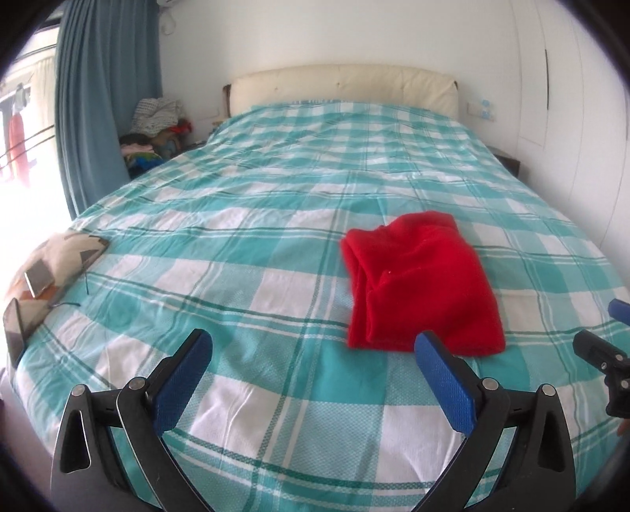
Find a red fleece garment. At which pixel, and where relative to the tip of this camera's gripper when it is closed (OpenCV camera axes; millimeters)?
(417, 284), offset (123, -9, 132)

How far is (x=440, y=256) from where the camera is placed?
0.953ft

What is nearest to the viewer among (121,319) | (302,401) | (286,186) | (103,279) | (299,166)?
(302,401)

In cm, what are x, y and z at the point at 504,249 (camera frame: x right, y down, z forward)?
(34.6, -2.3, 33.5)

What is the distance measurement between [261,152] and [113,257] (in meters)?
0.769

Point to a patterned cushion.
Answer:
[58,260]

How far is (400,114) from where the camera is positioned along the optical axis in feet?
3.908

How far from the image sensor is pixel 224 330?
27.4 cm

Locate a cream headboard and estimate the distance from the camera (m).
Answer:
(342,87), 1.282 m

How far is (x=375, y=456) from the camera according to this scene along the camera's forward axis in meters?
0.152

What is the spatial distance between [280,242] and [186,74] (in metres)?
2.298

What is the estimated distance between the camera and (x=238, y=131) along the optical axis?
1.339m

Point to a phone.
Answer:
(38, 278)

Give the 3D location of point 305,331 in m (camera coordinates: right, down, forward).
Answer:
(-0.007, 0.080, 0.273)

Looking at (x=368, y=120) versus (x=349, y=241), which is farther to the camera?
(x=368, y=120)

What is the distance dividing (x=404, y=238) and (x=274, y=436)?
0.312 metres

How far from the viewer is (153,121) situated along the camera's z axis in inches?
59.43

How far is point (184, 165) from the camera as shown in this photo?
3.191ft

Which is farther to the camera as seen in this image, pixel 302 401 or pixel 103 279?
pixel 103 279

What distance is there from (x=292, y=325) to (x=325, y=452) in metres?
0.151

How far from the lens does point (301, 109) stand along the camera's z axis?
1302mm
